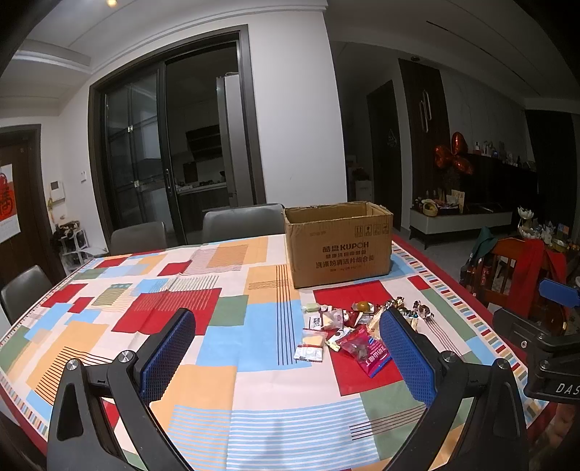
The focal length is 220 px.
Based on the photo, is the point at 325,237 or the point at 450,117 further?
the point at 450,117

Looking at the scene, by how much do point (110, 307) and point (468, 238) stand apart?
11.347ft

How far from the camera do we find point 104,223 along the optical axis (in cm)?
154.9

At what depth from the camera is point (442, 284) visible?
0.424m

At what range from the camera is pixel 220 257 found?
0.712 meters

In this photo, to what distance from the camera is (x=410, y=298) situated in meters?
0.402

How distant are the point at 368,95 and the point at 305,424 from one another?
398.2 centimetres

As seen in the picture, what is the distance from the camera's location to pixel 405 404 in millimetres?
200

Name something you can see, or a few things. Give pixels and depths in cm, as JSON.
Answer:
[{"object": "open cardboard box", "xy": [339, 242], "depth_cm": 45.6}]

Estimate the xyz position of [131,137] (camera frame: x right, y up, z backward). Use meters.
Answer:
(-1.337, 0.934, -1.395)

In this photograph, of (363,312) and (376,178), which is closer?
(363,312)

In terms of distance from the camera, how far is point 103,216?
59.95 inches

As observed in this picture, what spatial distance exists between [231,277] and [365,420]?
473 mm

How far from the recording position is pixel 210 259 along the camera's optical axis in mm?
707

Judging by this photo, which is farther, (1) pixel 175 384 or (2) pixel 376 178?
(2) pixel 376 178

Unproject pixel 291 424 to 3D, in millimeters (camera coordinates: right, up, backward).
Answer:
(5, -214, -204)

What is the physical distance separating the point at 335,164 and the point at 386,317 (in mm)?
1567

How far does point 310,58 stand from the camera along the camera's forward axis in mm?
1189
